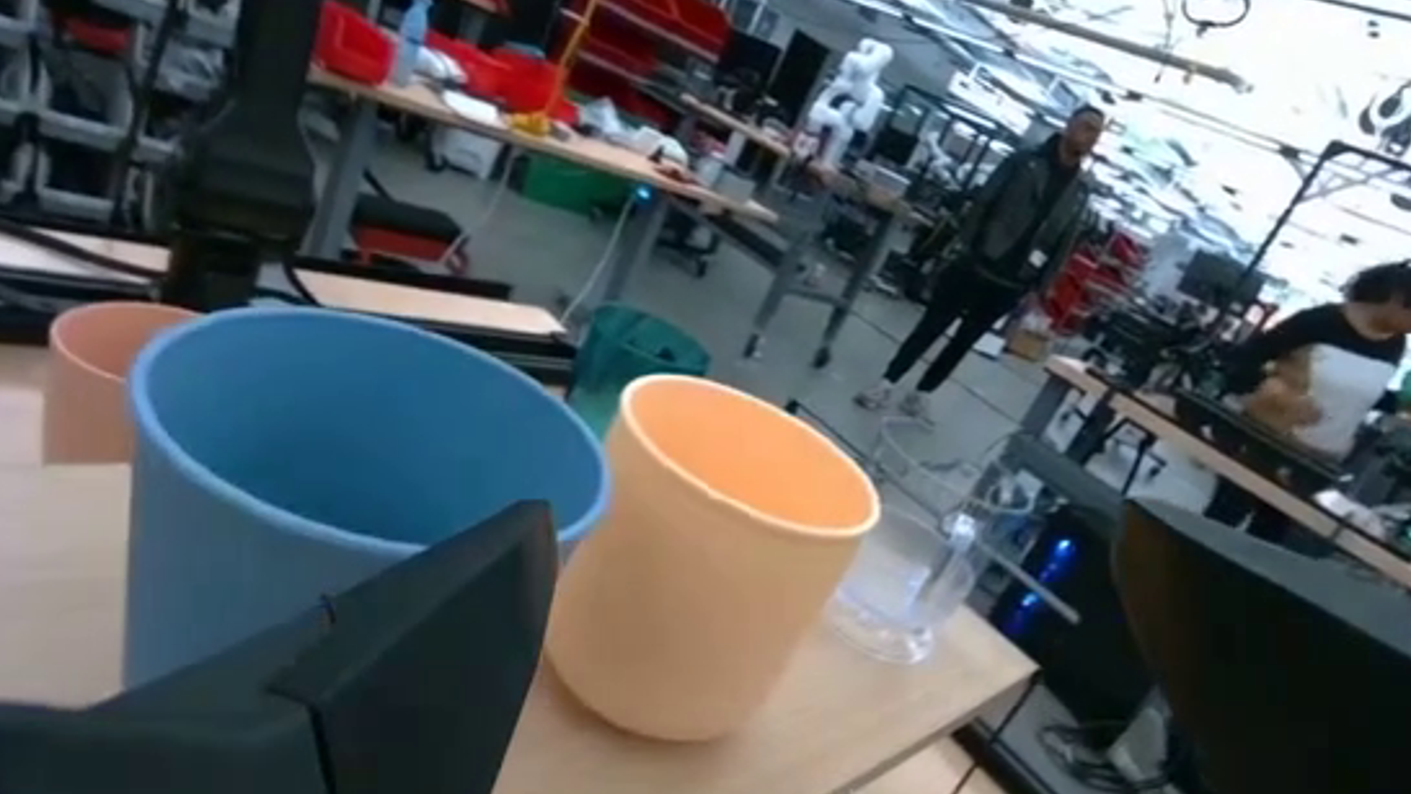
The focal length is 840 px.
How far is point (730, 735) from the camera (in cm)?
27.1
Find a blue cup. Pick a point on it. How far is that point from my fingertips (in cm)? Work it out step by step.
Where the fingertips would meet: at (833, 532), depth ≈ 10.9 cm
Blue cup: at (339, 435), depth ≈ 18.0 cm
Ahead = object depth − fingertip depth = 18.0 − 10.9 = 7.1 cm
Right of the fingertips ≈ -10.0 cm
Down from the fingertips ≈ -0.9 cm
Total distance = √(ahead² + right² + down²) = √(7.1² + (-10.0)² + (-0.9)²) = 12.3 cm
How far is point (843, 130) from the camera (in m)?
3.863
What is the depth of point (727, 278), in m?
5.078
